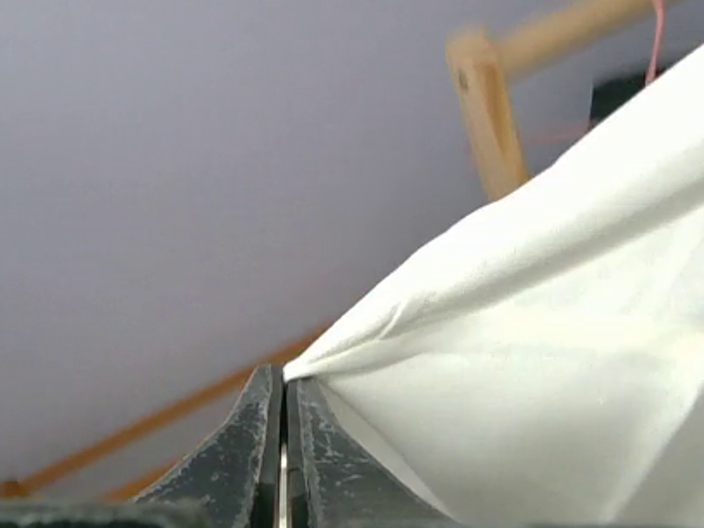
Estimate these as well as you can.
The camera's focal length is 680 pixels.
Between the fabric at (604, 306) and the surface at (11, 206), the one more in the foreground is the fabric at (604, 306).
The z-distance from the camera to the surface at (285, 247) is 0.685 m.
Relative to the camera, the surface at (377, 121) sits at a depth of 0.656 m.
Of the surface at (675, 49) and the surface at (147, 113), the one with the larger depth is the surface at (675, 49).
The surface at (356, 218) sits 0.695 m from the camera.
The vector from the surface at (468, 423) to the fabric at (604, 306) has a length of 0.054 m.
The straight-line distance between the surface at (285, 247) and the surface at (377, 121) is 0.152 m.
